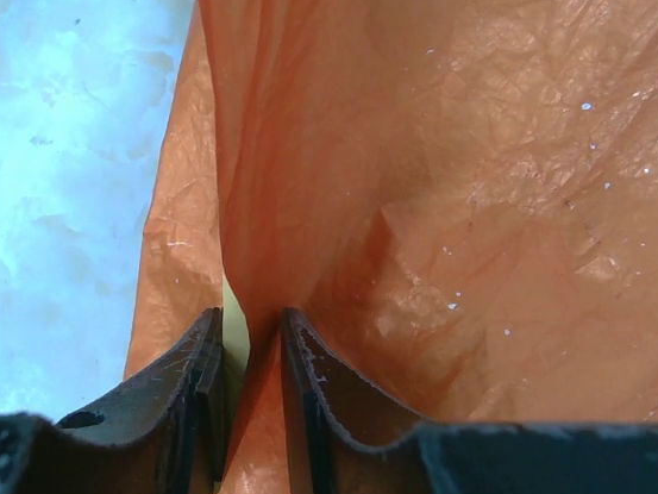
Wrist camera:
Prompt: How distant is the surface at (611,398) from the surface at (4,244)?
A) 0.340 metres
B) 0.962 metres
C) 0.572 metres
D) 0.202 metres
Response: D

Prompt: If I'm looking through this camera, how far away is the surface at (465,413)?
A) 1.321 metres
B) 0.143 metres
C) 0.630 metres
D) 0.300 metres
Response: B

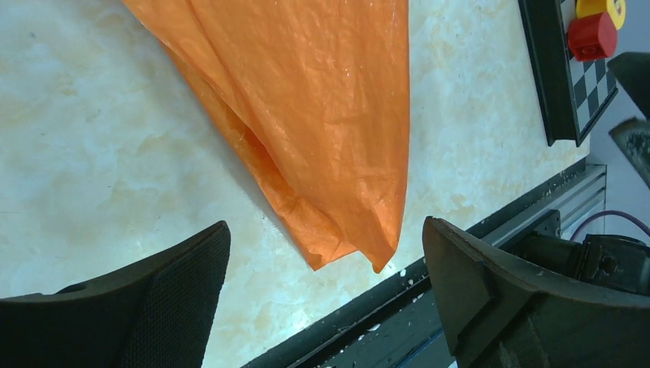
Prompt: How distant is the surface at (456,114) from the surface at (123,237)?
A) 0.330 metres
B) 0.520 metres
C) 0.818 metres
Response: A

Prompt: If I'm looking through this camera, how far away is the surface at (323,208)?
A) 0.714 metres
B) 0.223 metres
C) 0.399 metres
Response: B

